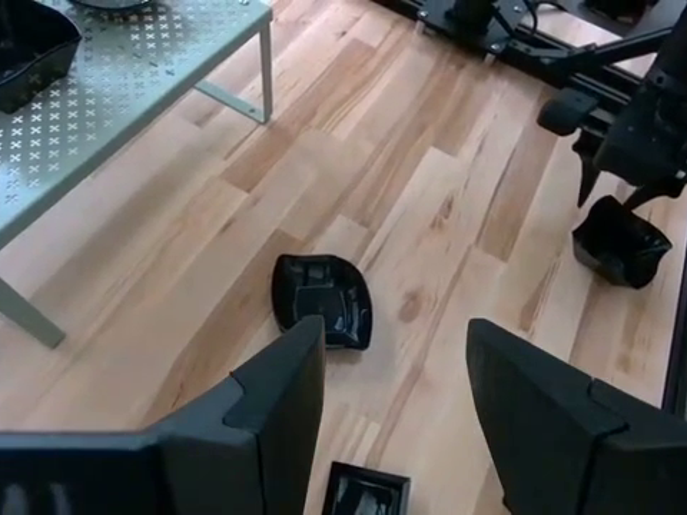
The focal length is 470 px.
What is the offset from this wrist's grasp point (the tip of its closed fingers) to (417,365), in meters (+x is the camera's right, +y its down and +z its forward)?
(0.052, 0.077, 0.305)

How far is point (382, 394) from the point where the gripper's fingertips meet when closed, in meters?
0.307

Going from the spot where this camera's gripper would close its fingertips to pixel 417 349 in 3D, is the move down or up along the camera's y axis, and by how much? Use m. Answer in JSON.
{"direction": "down", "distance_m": 0.064}

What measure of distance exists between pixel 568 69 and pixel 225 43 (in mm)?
460

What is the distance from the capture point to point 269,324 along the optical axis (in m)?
0.417

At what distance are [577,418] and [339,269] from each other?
0.363m

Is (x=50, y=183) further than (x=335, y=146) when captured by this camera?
No

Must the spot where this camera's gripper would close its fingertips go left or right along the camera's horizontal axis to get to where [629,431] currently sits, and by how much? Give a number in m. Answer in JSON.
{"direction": "right", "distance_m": 0.022}

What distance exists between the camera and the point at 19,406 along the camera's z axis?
0.361 m

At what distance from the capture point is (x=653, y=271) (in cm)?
45.8

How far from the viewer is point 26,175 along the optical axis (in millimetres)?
302

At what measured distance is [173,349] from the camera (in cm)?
39.6

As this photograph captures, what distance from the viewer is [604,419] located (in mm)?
61

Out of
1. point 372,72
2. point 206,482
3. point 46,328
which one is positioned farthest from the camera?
point 372,72

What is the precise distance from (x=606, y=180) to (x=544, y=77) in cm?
17.5

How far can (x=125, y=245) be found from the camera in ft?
1.431

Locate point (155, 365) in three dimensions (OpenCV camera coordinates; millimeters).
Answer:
(-155, 90, 388)

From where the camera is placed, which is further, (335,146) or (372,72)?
(372,72)

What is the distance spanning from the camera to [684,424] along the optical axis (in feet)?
0.199

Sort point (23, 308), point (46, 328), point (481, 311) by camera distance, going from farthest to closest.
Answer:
1. point (481, 311)
2. point (46, 328)
3. point (23, 308)

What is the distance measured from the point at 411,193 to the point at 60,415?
14.89 inches

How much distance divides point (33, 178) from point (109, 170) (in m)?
0.179

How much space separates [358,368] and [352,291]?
0.068m

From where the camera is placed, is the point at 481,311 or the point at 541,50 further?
the point at 541,50

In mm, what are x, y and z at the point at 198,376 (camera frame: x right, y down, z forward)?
(-120, 99, 388)

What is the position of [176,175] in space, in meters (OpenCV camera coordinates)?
(-0.170, -0.084, 0.481)

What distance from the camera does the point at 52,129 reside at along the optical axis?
0.322 meters
